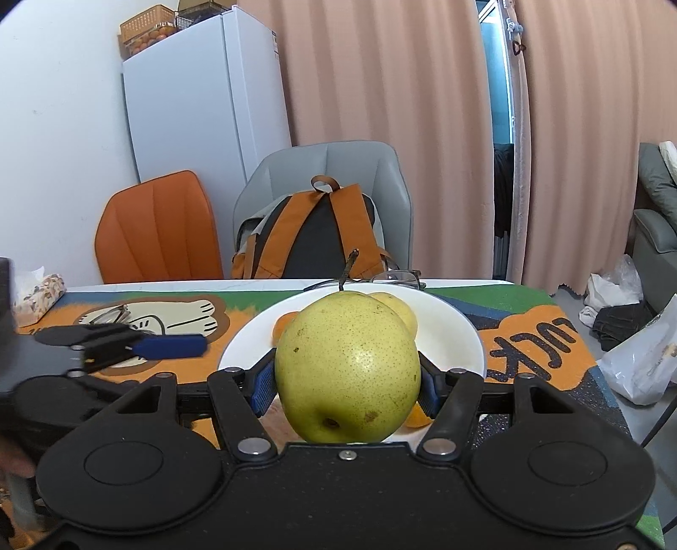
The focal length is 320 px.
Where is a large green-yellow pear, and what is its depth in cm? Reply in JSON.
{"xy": [346, 358], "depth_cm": 9.7}
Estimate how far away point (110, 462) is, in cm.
4.0
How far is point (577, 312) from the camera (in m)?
1.35
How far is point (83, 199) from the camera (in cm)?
77.2
